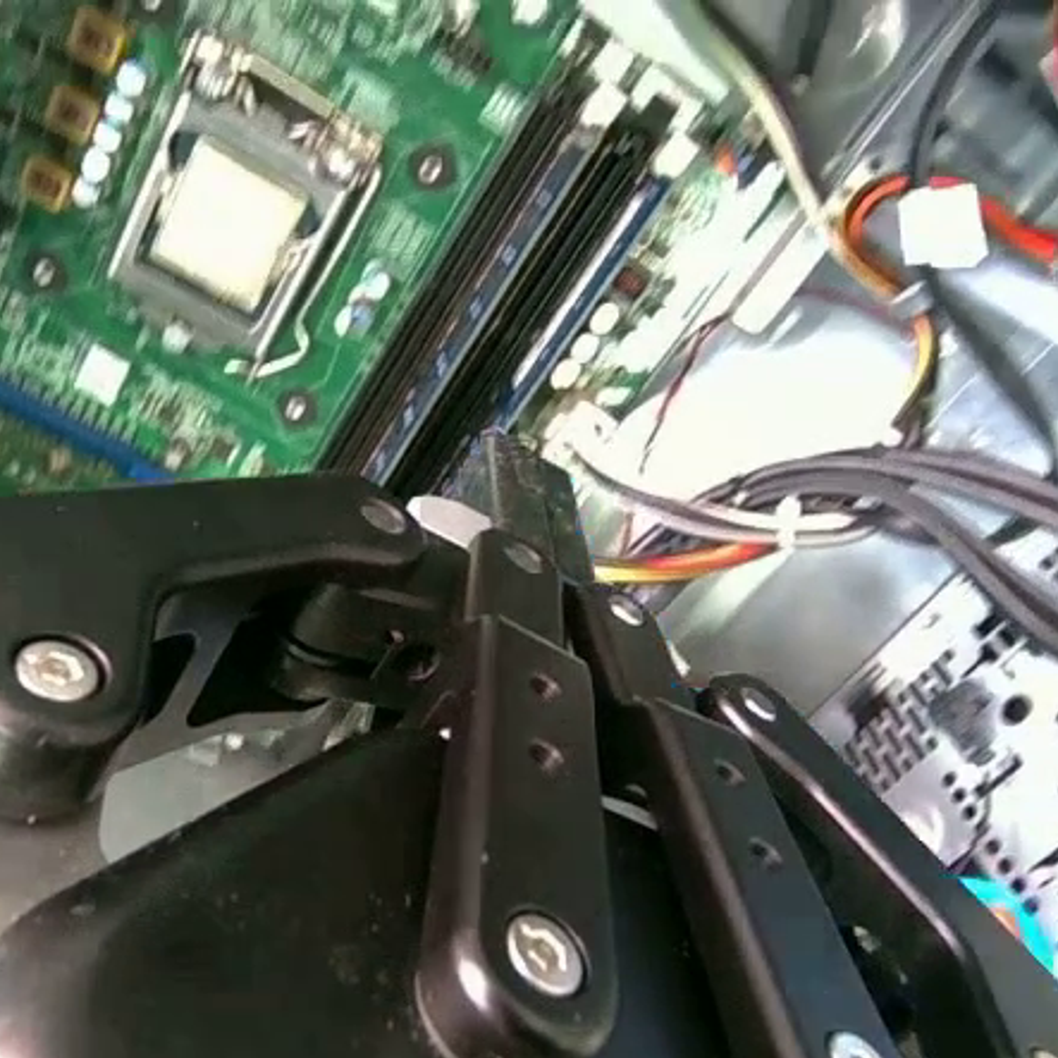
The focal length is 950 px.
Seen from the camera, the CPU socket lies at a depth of 23.6 centimeters.
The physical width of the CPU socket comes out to 5.0 centimeters.
